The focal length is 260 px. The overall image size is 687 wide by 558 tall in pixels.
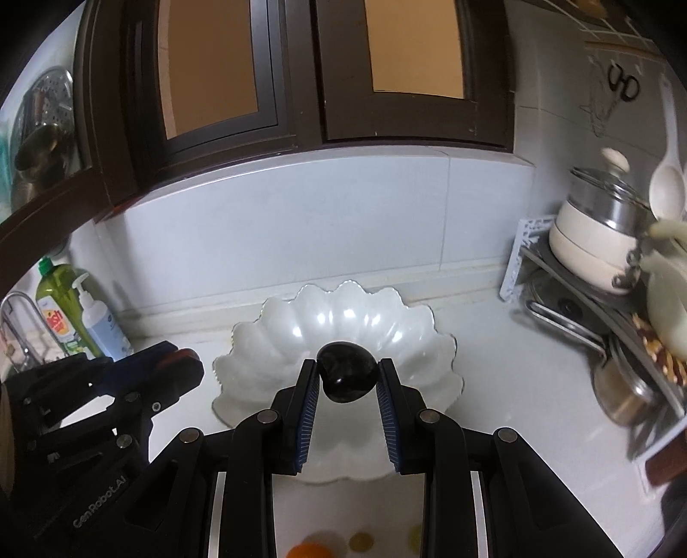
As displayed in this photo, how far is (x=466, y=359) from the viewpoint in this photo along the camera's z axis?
348mm

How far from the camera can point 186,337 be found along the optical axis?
419 mm

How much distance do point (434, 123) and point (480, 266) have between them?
271 millimetres

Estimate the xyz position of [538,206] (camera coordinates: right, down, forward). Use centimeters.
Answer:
(36.6, -16.9, 38.9)

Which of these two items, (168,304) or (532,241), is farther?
(168,304)

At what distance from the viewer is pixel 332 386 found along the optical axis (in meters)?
0.110

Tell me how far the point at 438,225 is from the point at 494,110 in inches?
10.25

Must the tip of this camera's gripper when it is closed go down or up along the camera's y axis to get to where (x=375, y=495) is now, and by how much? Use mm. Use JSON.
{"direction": "down", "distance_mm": 171}

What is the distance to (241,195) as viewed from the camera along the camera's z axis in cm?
32.4

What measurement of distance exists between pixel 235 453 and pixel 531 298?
0.451m

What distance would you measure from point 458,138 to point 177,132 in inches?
20.41

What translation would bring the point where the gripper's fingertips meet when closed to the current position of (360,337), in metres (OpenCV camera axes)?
(0.018, 0.025, 0.252)

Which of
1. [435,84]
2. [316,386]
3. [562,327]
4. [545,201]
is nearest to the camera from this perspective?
[316,386]

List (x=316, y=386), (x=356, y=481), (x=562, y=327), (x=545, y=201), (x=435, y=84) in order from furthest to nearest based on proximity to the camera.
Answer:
(x=545, y=201)
(x=435, y=84)
(x=562, y=327)
(x=356, y=481)
(x=316, y=386)

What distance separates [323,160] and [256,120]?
0.198 meters

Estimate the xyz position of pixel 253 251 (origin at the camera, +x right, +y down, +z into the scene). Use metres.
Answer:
(-0.142, -0.066, 0.378)

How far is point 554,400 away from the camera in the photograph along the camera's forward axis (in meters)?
0.264

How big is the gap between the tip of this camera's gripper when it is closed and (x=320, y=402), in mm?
206

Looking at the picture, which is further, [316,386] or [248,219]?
[248,219]

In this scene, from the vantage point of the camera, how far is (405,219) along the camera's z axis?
38.2cm

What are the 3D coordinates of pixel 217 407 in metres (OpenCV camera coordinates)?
(-0.137, 0.118, 0.236)

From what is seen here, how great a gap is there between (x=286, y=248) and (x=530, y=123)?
48.7cm

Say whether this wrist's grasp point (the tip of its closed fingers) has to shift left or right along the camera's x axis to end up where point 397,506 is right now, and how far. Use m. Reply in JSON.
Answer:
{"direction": "right", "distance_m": 0.051}

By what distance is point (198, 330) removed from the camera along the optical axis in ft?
1.411

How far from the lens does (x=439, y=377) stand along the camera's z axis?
279mm

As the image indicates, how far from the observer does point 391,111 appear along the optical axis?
336 mm

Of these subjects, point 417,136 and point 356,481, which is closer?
point 356,481
